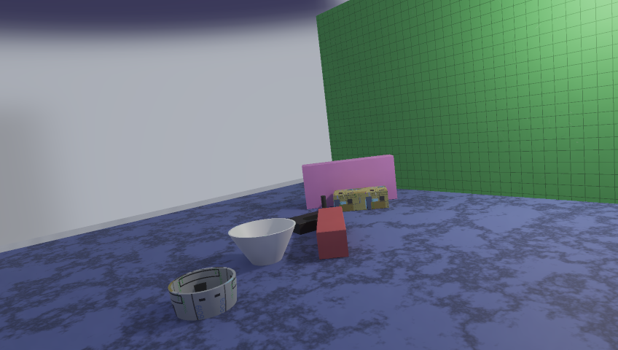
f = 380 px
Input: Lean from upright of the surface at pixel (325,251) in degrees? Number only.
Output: 0
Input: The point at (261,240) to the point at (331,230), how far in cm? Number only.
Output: 10.3
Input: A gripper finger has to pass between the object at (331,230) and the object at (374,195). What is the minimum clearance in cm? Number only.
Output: 12.7
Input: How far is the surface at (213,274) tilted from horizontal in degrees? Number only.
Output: 86
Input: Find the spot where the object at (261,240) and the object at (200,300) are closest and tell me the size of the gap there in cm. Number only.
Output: 6.0
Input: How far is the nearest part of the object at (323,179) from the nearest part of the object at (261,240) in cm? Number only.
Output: 27.4
